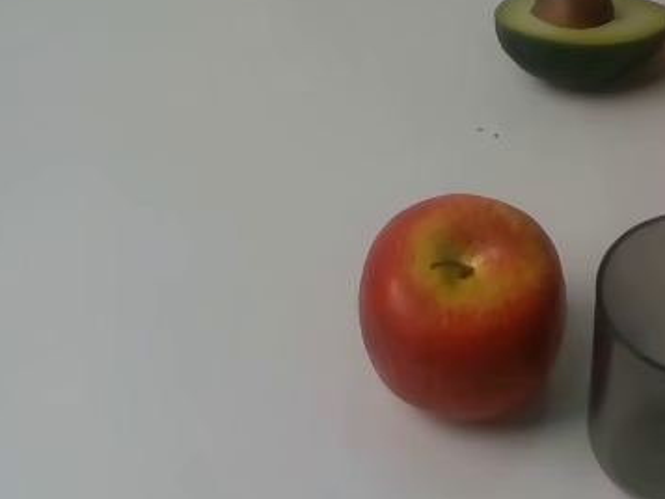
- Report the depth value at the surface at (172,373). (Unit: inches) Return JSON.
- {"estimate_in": 18.1}
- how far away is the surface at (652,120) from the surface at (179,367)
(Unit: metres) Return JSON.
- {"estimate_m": 0.252}
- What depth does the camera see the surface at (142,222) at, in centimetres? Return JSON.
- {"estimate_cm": 51.6}
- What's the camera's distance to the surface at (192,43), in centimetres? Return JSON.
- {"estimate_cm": 59.8}
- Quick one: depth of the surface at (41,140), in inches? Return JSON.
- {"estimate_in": 21.9}
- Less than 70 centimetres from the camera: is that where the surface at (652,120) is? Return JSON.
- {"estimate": true}
